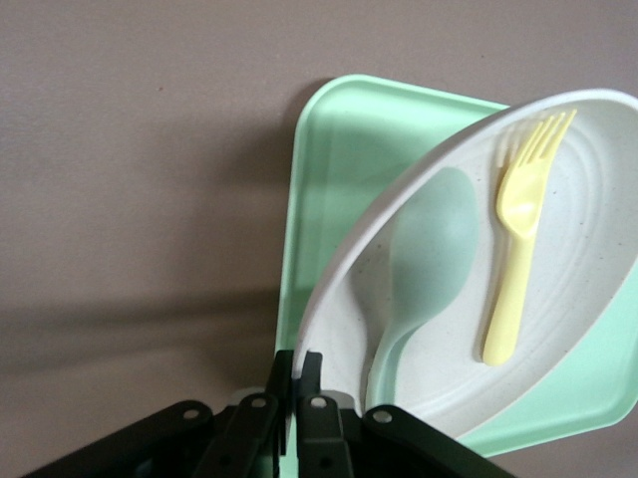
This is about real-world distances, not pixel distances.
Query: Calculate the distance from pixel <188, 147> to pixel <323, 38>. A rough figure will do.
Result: 3 inches.
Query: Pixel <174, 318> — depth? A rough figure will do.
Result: 8 inches.
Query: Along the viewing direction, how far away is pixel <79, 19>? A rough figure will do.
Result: 6 inches.
